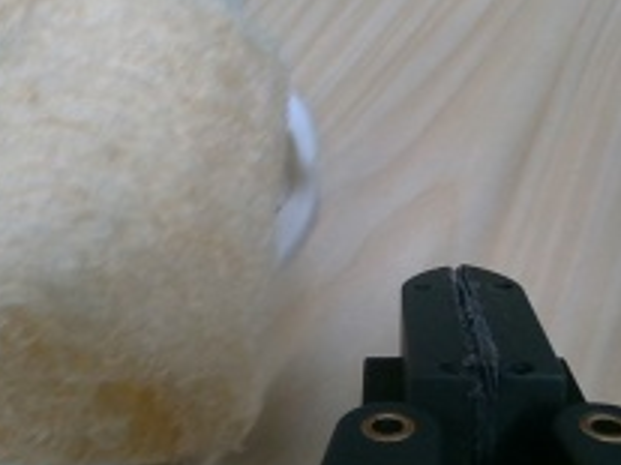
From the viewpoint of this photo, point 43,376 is 9.2 cm away.
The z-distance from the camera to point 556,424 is 6.8 cm.
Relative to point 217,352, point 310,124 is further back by 7.8 cm.
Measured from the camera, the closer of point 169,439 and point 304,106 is point 169,439.
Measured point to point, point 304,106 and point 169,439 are 10.4 cm apart.
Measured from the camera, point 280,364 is 14.2 cm away.
